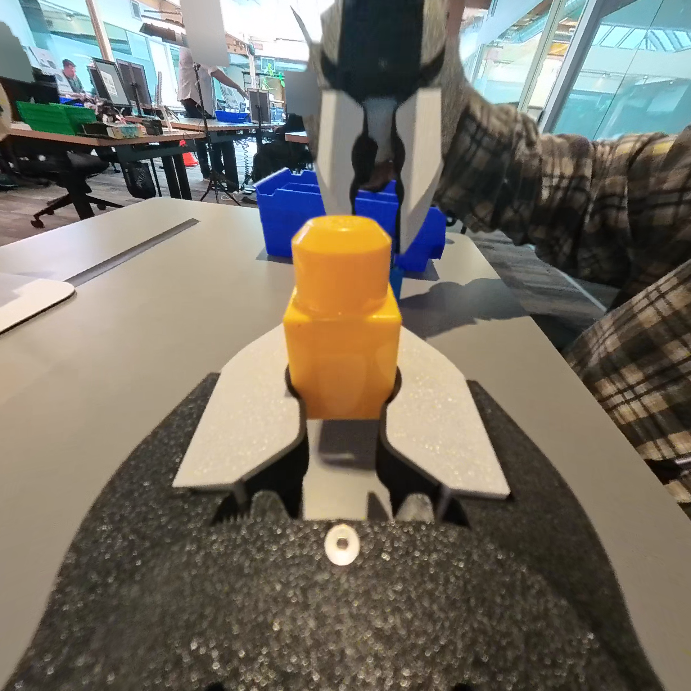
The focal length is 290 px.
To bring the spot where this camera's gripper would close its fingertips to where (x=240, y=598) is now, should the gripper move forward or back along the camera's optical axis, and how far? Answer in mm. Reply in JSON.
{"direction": "back", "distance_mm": 100}

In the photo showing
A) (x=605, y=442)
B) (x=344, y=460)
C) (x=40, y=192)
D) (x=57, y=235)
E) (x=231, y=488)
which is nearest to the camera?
(x=231, y=488)

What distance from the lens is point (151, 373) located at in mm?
252

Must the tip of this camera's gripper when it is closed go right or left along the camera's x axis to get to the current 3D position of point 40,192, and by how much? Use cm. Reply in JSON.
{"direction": "left", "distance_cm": 330.0}

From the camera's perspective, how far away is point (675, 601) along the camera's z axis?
15.6cm

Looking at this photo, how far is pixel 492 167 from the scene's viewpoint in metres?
0.28

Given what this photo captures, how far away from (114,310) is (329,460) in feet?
0.97

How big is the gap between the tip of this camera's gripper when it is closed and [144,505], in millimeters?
103

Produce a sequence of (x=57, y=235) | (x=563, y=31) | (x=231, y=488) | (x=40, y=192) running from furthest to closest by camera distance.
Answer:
1. (x=563, y=31)
2. (x=40, y=192)
3. (x=57, y=235)
4. (x=231, y=488)

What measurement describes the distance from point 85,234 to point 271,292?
0.36 meters

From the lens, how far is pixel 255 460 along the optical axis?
0.07m

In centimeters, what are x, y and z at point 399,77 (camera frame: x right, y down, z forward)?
(3.1, -15.7, 16.9)

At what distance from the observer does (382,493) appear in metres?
0.19

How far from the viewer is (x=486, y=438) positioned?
7.4cm

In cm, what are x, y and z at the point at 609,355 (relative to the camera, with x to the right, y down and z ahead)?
(28.7, 1.1, 31.5)

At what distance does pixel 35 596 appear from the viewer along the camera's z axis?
0.14 metres

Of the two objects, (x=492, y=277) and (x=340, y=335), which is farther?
(x=492, y=277)

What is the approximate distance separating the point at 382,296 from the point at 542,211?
34.6cm

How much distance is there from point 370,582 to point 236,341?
281 millimetres

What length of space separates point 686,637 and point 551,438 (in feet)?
0.38

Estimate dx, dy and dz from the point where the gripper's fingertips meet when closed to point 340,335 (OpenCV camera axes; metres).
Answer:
(-0.001, 0.007, -0.064)

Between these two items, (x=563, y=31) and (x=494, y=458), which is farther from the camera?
(x=563, y=31)

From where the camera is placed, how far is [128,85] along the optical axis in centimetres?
265.6

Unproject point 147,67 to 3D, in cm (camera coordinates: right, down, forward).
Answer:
(-332.3, -465.5, 485.4)

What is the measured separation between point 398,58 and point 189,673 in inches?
9.78

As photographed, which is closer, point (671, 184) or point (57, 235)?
point (671, 184)

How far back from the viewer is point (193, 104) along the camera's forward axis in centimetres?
320.3
